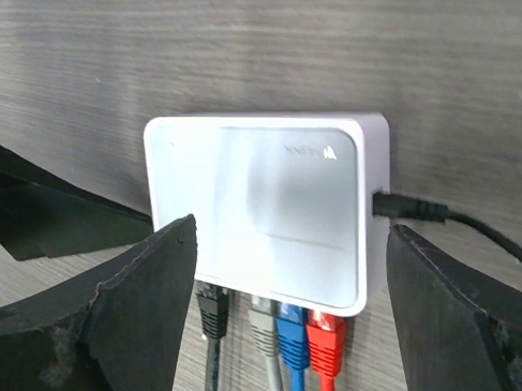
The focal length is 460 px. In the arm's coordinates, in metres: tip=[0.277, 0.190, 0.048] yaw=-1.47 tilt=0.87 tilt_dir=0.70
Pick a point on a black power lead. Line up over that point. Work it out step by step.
Black power lead: pixel (391, 205)
Spot straight below the gripper: (310, 220)
Gap right in the image ~ 0.027 m
Gap up in the image ~ 0.008 m
Image right, in the arm's axes = (cos(yaw), sin(yaw)) = (cos(-1.47), sin(-1.47)) = (0.101, -0.995)
Image up, in the arm's axes = (-sin(yaw), cos(yaw)) = (0.995, 0.101)
Move = gap right * image right + gap up * image up = 0.027 * (0.101, -0.995) + 0.008 * (0.995, 0.101) = (0.011, -0.026) m
Target = tip + move = (0.277, 0.190) + (0.011, -0.026) = (0.288, 0.164) m
Distance to move = sqrt(0.011**2 + (-0.026)**2) = 0.028 m
Lined up already (within 0.02 m)? 0.028 >= 0.02, so no
